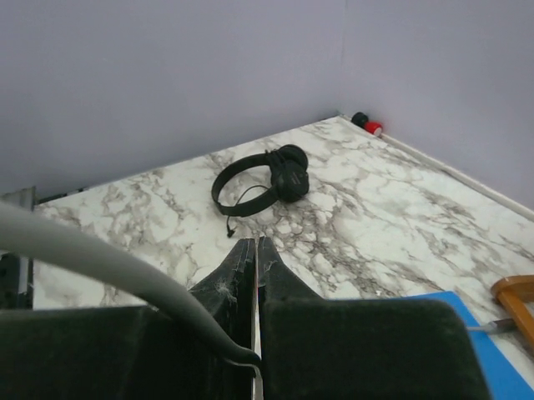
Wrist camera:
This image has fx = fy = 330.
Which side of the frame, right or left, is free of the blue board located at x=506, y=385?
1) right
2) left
2)
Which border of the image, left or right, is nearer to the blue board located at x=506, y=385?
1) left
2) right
2)
